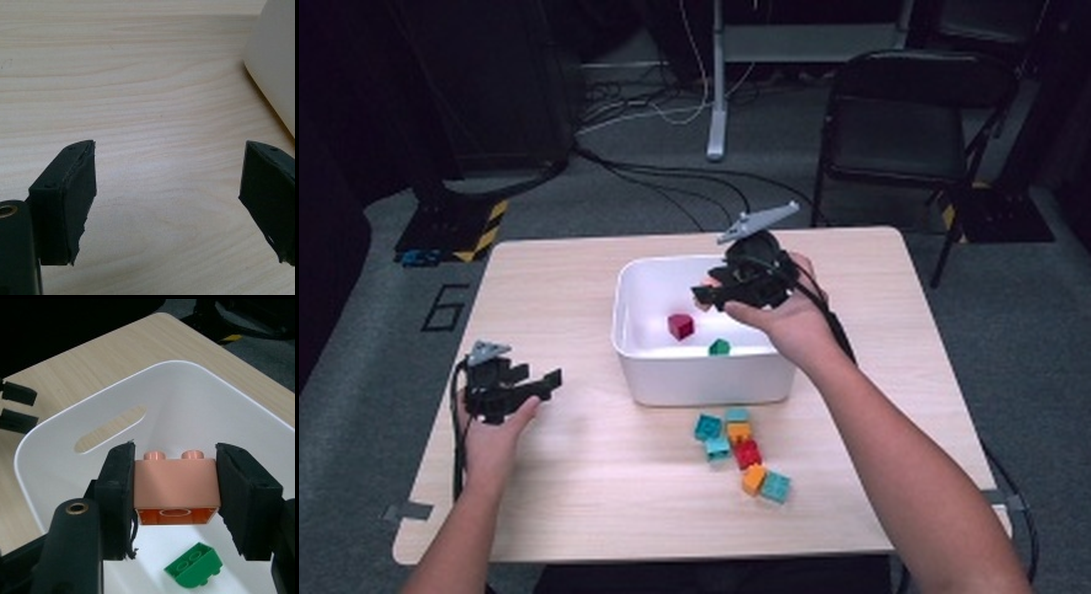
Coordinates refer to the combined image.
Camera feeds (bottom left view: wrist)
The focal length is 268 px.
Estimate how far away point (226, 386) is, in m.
0.230
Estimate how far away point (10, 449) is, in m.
0.379
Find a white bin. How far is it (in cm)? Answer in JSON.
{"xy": [33, 477], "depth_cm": 20.8}
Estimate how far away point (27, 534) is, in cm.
30.9
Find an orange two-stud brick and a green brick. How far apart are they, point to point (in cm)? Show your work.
Orange two-stud brick: at (174, 490), depth ≈ 9.8 cm
Green brick: at (194, 563), depth ≈ 25.4 cm
Gap in the image plane ≈ 10.2 cm
Depth gap = 25.4 − 9.8 = 15.6 cm
Distance = √(gap in the image plane² + depth gap²) = √(10.2² + 15.6²) = 18.6 cm
